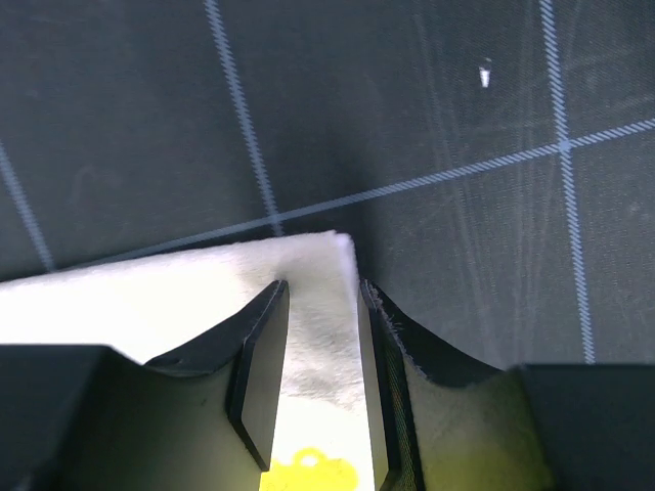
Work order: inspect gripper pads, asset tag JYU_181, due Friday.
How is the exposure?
Bright areas are overexposed; the rest is dark.

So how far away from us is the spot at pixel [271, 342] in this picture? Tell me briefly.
Estimated at 10 centimeters.

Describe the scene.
Two dark gripper fingers reach in from the bottom of the view toward the corner of a white cloth with a yellow patch on it. The cloth lies on a dark, scuffed surface marked with pale blue grid lines. A small white speck sits on the surface at the upper right.

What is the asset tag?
JYU_181

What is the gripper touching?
The gripper's fingers are at the corner of a white cloth, and appear to be straddling its edge.

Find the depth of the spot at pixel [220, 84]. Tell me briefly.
Somewhere near 14 centimeters.

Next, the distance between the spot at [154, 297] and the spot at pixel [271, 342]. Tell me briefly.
Around 8 centimeters.

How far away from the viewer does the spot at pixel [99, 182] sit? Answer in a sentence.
The camera is 16 centimeters from the spot at pixel [99, 182].

